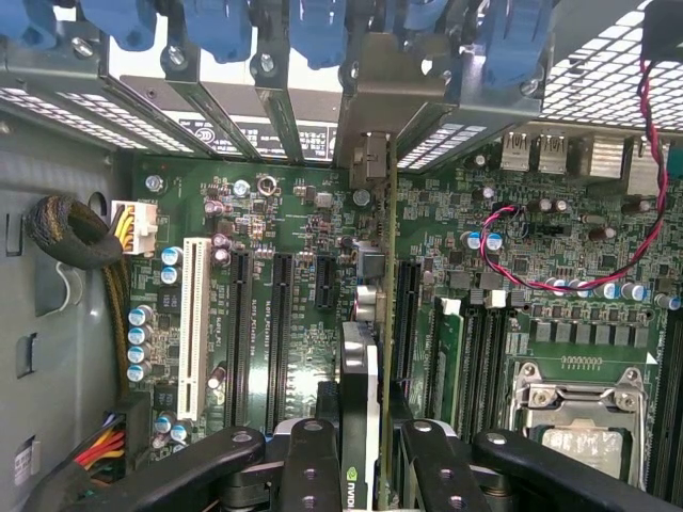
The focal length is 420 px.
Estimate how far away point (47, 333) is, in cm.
15.8
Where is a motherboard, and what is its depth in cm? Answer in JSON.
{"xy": [287, 212], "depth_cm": 20.7}
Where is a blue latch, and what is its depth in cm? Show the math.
Location: (231, 27)
Edges: (188, 32), (251, 32)
Size in the image = 251 - 188 = 63 px
Real size ≈ 1.3 cm
Distance from the camera = focal length * real size / size in the image = 420 * 1.3 / 63 = 8.7 cm
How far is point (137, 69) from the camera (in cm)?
9.6
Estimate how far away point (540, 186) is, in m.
0.208
